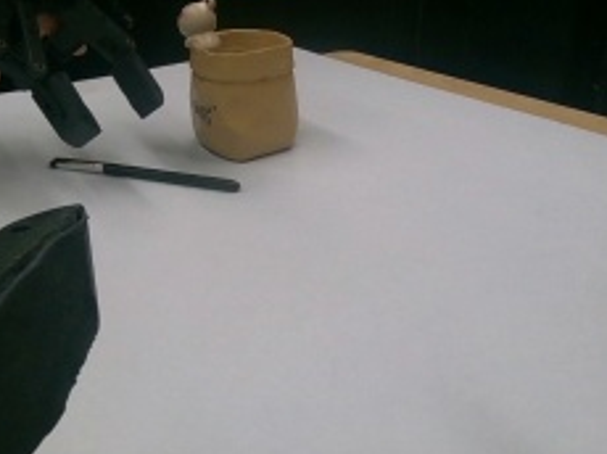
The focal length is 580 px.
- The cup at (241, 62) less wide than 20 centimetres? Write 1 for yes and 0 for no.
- 1
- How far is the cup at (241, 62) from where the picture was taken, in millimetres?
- 372 millimetres.
